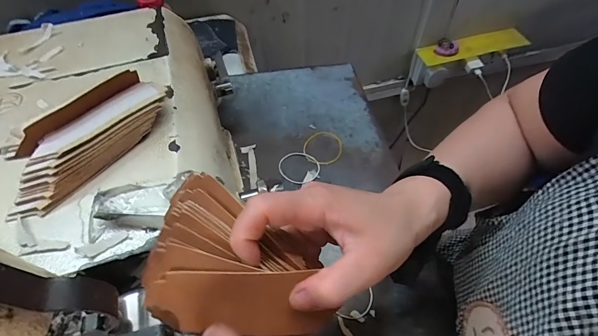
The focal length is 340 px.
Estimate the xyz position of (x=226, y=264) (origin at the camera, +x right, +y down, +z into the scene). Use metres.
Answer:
(-0.043, 0.057, 0.198)

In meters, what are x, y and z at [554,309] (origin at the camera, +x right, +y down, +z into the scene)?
(0.140, 0.078, 0.184)

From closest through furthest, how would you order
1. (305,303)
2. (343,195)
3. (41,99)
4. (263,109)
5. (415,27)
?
(305,303), (343,195), (41,99), (263,109), (415,27)

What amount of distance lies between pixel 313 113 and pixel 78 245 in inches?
13.45

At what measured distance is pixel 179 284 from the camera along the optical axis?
196mm

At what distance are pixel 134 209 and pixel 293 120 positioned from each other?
27.8cm

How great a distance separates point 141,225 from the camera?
0.783 ft

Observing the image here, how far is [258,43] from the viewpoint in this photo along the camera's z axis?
0.74 meters

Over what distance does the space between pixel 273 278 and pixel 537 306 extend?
155mm

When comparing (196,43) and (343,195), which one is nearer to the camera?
(343,195)

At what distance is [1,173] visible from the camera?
0.27m

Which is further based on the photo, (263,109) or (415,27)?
(415,27)

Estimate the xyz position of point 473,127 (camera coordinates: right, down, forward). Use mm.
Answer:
(157, -36, 302)

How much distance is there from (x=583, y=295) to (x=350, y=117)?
350mm

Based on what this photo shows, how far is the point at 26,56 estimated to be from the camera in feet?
1.18

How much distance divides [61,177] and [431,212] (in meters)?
0.27

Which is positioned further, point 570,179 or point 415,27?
point 415,27

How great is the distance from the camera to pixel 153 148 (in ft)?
0.93

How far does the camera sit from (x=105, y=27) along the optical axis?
0.39 metres

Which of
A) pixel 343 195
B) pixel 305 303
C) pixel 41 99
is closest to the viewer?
pixel 305 303

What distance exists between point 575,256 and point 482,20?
85.3cm

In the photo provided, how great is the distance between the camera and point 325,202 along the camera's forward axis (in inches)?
8.17

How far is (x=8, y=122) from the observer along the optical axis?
0.982 ft
